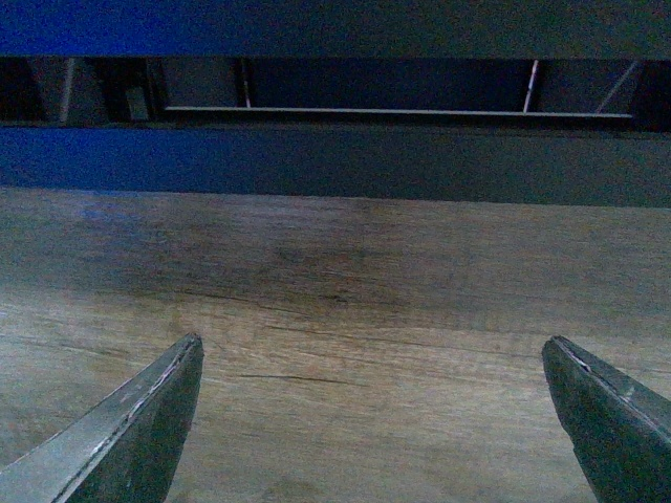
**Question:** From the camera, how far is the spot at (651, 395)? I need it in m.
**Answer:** 0.076m

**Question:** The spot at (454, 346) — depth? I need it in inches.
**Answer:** 10.7in

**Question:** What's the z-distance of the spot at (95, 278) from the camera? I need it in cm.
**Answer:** 28.0cm

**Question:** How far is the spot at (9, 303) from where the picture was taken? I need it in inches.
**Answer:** 11.8in

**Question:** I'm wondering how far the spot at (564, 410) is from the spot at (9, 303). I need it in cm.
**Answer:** 35.5cm

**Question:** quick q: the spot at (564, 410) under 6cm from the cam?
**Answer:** No

